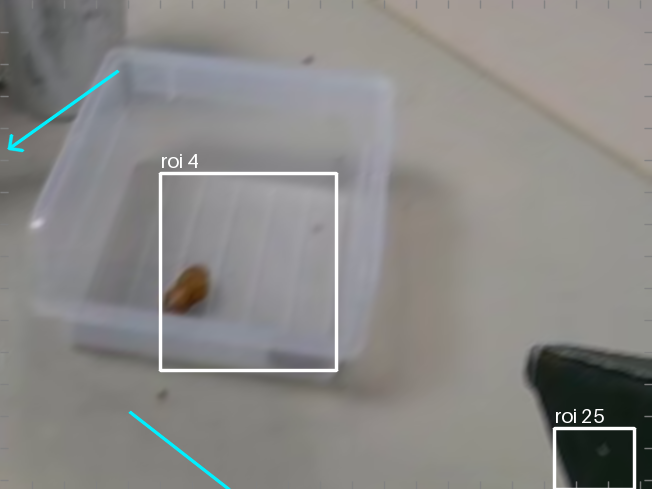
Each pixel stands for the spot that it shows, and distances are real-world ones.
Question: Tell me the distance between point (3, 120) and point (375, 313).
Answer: It's about 16.8 centimetres.

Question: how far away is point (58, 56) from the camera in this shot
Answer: Its depth is about 32.2 centimetres.

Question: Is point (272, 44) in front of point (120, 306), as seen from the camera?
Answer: nope

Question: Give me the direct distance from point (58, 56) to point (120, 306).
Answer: About 11.1 centimetres.

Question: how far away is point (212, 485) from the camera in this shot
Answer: Point (212, 485) sits about 23.6 centimetres away.

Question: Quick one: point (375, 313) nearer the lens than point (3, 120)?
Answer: yep

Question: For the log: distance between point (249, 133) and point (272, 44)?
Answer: Just about 6.5 centimetres.

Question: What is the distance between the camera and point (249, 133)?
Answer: Depth: 33.6 centimetres.

